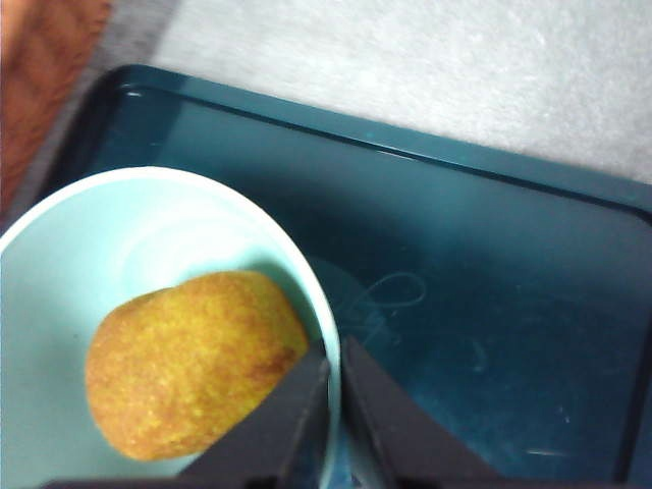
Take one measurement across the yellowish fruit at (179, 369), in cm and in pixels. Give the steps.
Real size ≈ 6.7 cm
Opposite edges: (88, 401), (303, 328)
Apparent size = √((303 − 88)² + (401 − 328)²) = 227 px
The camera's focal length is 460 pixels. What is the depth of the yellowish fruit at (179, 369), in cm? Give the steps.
Distance from the camera = focal length × real size / apparent size = 460 × 6.7 / 227 = 13.6 cm
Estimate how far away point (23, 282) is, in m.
0.147
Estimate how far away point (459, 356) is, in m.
0.165
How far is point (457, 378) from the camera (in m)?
0.164
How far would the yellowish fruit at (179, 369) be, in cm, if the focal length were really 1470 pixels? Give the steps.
Distance from the camera = focal length × real size / apparent size = 1470 × 6.7 / 227 = 43.4 cm
